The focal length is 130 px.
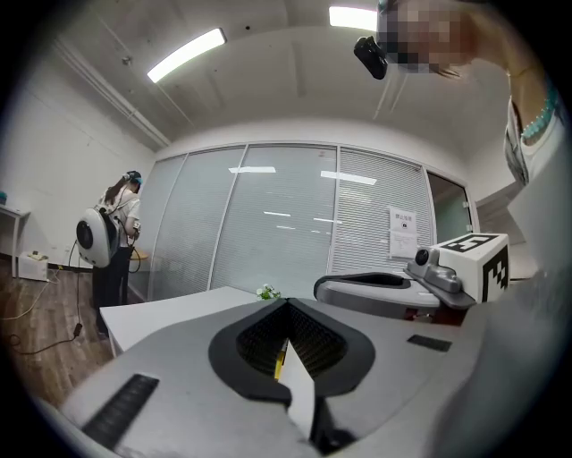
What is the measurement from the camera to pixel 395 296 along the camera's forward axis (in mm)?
71

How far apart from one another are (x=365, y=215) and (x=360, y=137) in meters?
1.005

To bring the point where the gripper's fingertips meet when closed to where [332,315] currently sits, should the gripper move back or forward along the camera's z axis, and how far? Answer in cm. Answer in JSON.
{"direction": "back", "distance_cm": 3.8}

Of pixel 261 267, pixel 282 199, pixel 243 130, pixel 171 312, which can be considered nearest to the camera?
pixel 171 312

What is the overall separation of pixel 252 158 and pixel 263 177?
1.121 ft

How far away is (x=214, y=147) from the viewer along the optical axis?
164.0cm

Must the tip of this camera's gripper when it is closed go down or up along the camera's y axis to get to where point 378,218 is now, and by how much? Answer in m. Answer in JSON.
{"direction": "up", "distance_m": 0.160}

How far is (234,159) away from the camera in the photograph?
153.2cm

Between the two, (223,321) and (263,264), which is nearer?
(223,321)

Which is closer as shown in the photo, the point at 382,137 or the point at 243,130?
the point at 382,137

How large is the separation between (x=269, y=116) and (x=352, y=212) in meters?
1.789

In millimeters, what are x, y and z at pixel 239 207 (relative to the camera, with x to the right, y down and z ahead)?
(-492, -233, 1357)

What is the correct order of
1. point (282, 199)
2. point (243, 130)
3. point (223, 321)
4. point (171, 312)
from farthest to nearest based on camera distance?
1. point (243, 130)
2. point (282, 199)
3. point (171, 312)
4. point (223, 321)

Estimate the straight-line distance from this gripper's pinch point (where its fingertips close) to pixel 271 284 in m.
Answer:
1.118

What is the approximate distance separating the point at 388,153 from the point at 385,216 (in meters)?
0.770

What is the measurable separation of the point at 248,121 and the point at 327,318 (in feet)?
7.959

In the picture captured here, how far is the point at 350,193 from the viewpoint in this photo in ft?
3.936

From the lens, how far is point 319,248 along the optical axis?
114.0 cm

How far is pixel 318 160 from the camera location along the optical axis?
4.395ft

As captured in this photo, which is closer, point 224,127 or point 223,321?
point 223,321

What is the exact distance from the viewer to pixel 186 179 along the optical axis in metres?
1.620

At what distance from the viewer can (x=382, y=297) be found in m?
0.073

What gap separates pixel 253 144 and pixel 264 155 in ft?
0.837

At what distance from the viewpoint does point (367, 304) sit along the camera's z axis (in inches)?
3.00

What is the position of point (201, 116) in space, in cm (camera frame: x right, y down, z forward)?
(-174.9, -235.3, 202.2)

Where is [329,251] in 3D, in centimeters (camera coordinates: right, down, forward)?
(37.1, 18.6, 111.9)

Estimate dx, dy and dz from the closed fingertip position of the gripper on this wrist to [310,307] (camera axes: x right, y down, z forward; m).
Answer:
(0.009, 0.002, -0.022)
